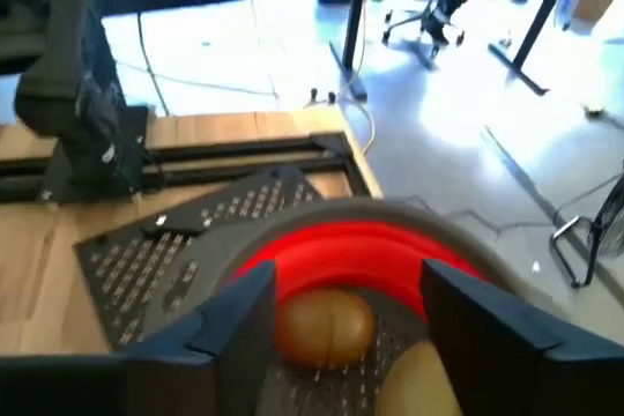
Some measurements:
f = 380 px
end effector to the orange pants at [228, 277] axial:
Not found
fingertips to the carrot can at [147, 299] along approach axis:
No carrot can in view
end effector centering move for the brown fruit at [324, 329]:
0 inches to the left / 4 inches down
